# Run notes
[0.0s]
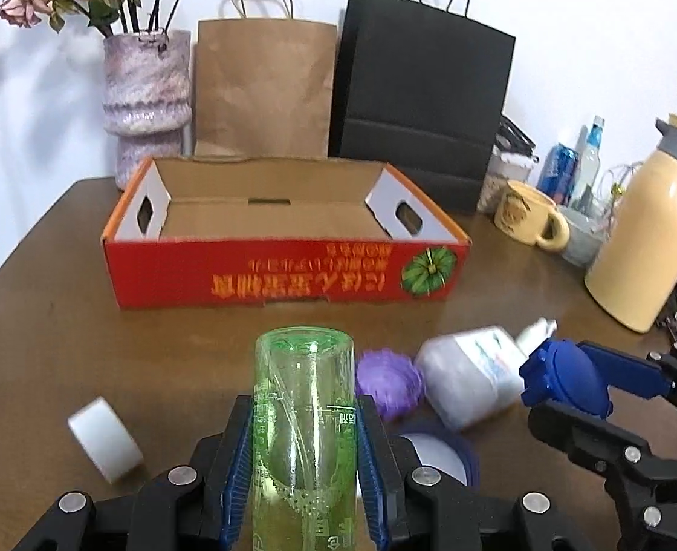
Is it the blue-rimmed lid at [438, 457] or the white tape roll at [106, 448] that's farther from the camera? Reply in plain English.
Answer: It would be the blue-rimmed lid.
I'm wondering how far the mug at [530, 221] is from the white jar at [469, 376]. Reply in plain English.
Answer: I get 40.7 cm.
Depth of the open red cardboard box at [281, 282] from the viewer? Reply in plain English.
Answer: Estimated at 30.5 cm.
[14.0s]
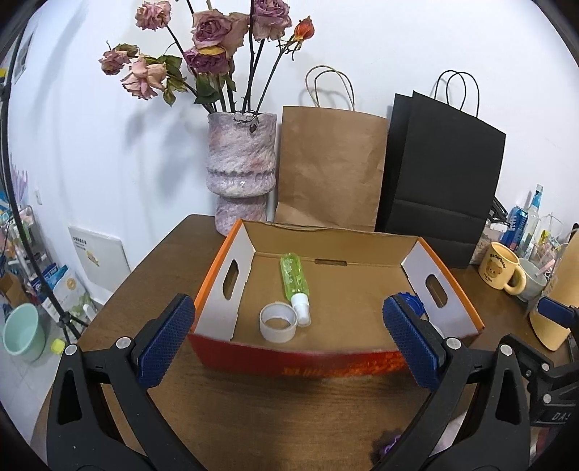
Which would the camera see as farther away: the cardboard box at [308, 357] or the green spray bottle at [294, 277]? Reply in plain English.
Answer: The green spray bottle is further away.
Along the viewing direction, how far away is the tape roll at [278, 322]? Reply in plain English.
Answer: Its depth is about 25.9 cm.
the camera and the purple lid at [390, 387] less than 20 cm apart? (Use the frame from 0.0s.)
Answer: No.
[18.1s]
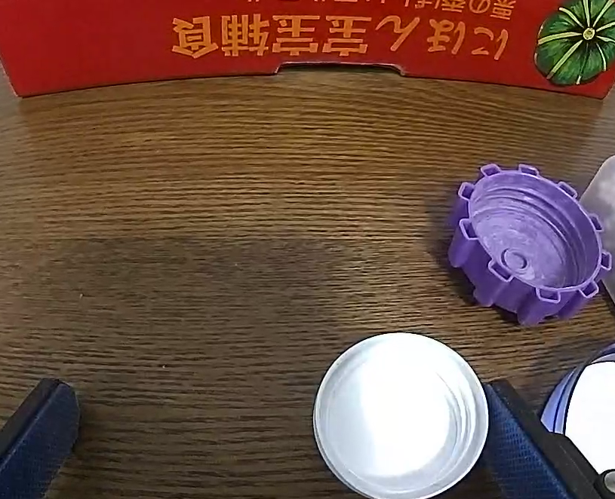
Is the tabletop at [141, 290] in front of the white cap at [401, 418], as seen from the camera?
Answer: No.
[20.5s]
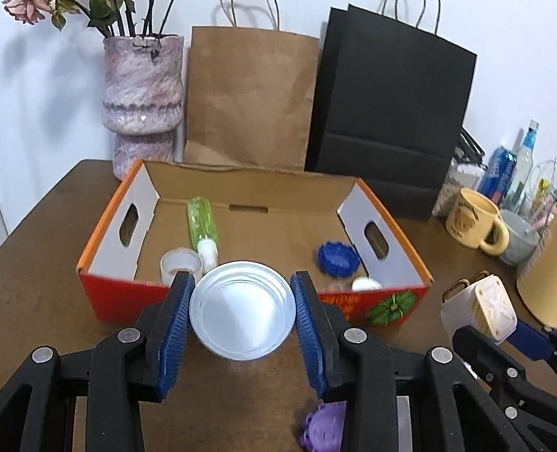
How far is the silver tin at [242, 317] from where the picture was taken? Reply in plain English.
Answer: I'd estimate 10.3 cm.
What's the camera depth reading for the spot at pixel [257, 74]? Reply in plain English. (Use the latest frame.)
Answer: Estimated at 40.3 cm.
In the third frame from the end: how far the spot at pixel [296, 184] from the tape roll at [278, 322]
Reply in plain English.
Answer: It's about 25.7 cm.
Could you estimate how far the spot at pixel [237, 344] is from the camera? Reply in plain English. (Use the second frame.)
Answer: Maybe 15.8 cm.
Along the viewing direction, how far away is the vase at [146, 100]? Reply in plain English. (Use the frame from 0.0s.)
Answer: Its depth is about 38.9 cm.
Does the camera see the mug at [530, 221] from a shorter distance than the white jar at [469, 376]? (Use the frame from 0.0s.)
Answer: No.
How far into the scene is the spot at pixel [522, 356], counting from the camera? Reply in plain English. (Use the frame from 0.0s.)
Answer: Close to 25.8 cm.
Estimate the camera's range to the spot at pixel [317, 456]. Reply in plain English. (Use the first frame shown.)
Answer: The spot at pixel [317, 456] sits about 9.0 cm away.
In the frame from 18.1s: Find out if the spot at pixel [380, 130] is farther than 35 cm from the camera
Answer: No.
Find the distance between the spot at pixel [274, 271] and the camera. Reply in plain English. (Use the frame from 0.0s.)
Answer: The spot at pixel [274, 271] sits about 29.6 cm away.
